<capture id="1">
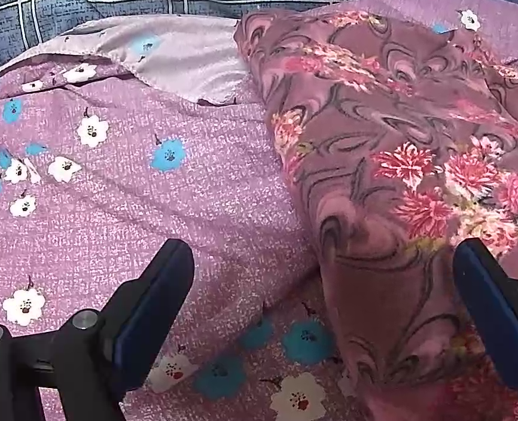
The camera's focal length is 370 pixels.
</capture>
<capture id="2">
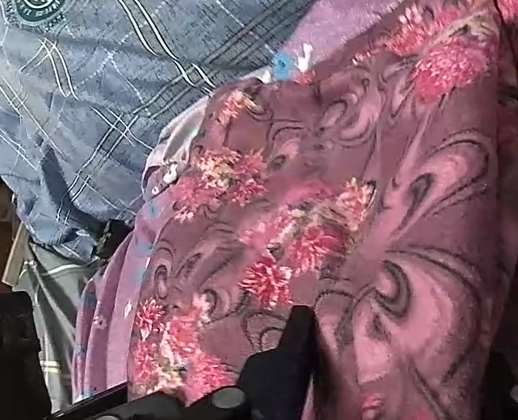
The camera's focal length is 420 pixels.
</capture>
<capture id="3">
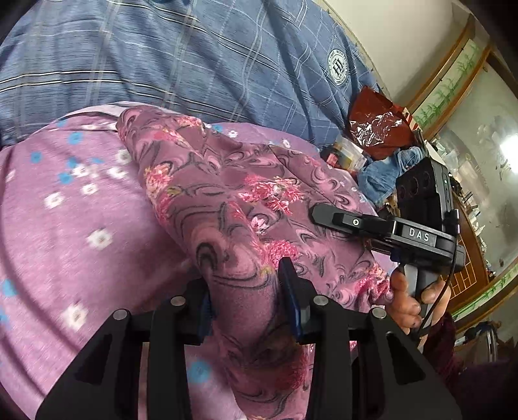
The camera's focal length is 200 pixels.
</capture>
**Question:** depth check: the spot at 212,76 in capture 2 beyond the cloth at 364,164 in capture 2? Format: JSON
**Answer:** {"result": true}

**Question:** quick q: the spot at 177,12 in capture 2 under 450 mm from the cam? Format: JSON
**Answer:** {"result": true}

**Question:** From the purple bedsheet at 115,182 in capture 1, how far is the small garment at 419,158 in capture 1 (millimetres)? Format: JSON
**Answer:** {"result_mm": 165}

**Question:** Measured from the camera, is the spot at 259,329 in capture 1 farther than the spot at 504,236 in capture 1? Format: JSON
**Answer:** {"result": true}

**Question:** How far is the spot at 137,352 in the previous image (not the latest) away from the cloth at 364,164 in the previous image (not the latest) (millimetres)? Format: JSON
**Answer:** {"result_mm": 138}

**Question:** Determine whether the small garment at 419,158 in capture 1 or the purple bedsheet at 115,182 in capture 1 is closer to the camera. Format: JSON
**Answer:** {"result": "small garment"}

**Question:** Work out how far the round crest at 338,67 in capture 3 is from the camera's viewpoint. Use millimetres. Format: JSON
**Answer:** {"result_mm": 450}

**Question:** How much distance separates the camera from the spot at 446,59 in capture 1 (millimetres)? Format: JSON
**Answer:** {"result_mm": 214}

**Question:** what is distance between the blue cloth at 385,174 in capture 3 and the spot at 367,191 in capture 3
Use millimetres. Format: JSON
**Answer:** {"result_mm": 97}

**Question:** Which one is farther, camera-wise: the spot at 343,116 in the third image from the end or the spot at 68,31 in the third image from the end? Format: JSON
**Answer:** {"result": "spot at 68,31 in the third image from the end"}

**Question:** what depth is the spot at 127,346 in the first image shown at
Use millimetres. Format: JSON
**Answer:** {"result_mm": 75}

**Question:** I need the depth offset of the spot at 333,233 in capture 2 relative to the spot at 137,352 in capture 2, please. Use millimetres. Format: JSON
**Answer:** {"result_mm": -56}

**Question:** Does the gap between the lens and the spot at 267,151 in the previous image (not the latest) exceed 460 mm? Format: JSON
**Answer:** {"result": false}

